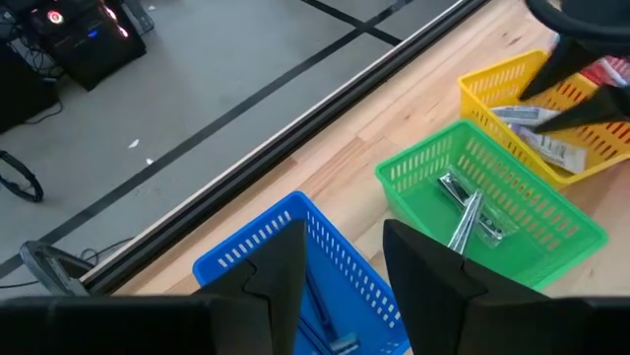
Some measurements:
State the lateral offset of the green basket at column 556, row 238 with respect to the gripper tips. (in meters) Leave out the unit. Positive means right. +0.194
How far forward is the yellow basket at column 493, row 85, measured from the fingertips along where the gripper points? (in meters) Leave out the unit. 0.288
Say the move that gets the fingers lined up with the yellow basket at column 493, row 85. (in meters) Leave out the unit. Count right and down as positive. [+0.194, -0.034]
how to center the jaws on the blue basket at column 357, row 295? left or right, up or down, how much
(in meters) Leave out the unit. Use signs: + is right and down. [+0.025, +0.138]
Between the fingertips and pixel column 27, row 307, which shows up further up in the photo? the fingertips
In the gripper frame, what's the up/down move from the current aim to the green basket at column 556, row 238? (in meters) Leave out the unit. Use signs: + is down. +0.083
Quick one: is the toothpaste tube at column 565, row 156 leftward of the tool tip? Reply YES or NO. NO
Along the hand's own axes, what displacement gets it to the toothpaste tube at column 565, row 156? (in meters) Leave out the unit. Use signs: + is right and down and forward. [+0.248, +0.033, +0.223]
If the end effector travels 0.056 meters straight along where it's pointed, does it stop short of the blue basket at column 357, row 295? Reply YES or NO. YES
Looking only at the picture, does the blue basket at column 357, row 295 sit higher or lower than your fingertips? lower
